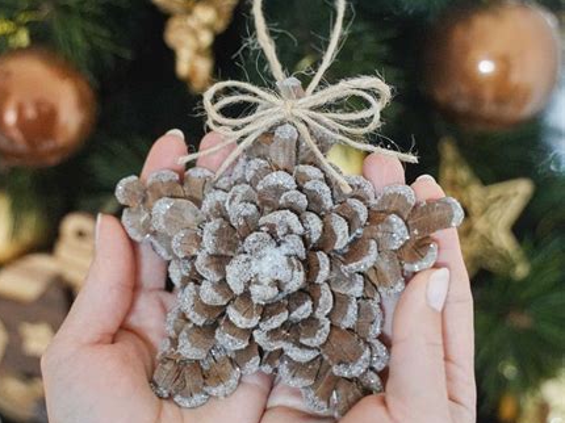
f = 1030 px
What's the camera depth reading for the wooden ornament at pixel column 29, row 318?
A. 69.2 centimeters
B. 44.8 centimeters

B

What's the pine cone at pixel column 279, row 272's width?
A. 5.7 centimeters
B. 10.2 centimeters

B

